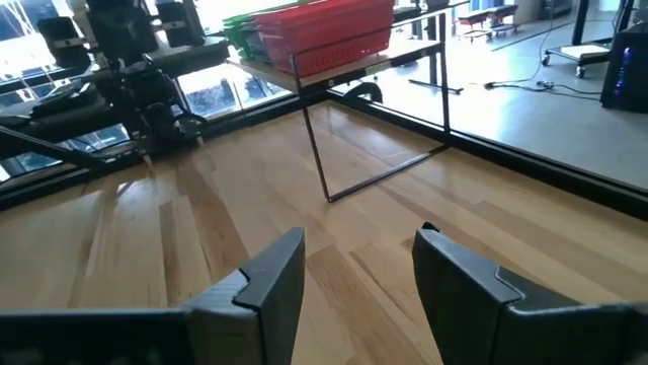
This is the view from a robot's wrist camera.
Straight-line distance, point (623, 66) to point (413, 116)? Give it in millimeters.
around 2589 millimetres
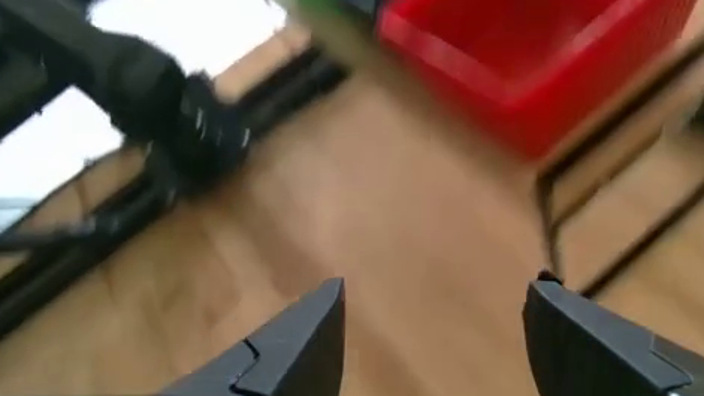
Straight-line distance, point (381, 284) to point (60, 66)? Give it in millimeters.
around 371 millimetres
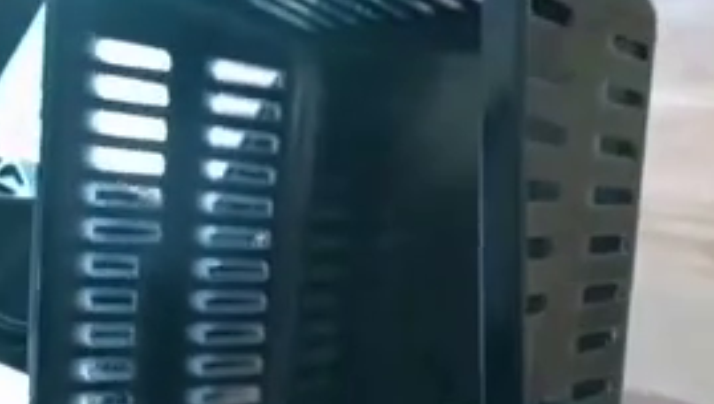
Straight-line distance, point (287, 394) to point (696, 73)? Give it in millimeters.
around 294 millimetres
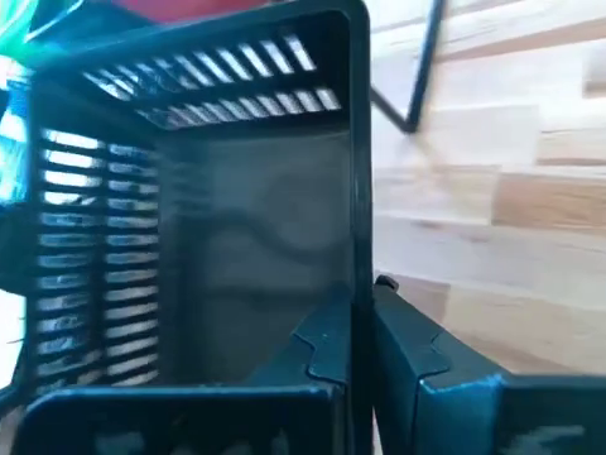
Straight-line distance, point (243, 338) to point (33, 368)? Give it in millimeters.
around 73 millimetres
